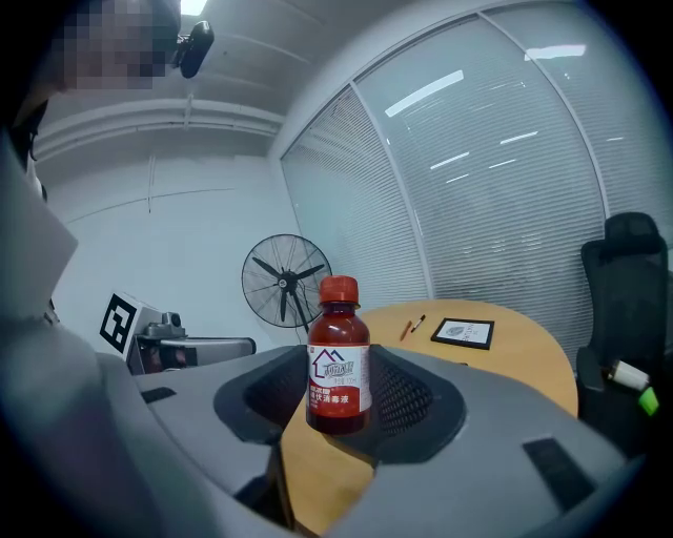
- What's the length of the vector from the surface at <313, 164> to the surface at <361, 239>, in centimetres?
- 83.7 cm.
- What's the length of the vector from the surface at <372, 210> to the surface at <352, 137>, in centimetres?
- 59.3 cm.
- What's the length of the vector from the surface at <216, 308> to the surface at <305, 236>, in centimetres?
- 109.0 cm.
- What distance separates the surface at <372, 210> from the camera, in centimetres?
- 105.3 cm.
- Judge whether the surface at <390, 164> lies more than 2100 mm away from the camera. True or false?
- False.
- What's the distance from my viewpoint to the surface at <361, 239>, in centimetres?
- 117.5 cm.
